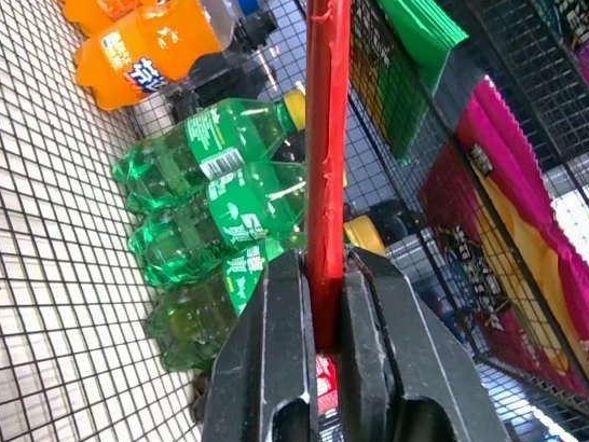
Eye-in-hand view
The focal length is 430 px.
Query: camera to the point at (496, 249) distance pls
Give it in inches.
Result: Maybe 8.6 in.
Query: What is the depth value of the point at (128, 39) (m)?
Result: 0.321 m from the camera.
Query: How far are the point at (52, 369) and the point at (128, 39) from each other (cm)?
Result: ~25.2 cm
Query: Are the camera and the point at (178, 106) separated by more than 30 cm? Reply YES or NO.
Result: YES
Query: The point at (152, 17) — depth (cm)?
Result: Its depth is about 32.4 cm.
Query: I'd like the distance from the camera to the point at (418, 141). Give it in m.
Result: Its depth is about 0.278 m.
